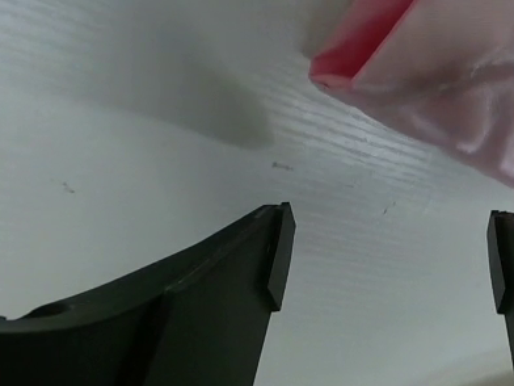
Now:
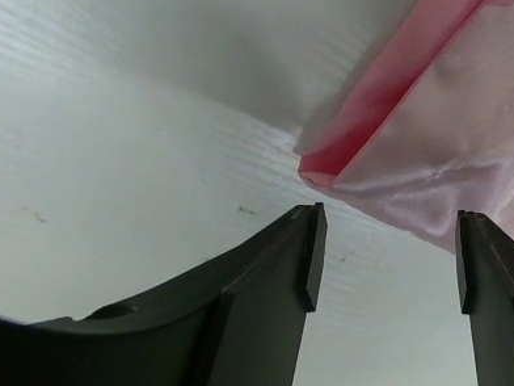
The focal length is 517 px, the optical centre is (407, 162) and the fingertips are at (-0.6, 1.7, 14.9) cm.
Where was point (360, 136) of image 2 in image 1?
[380, 28]
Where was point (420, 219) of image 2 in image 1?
[450, 132]
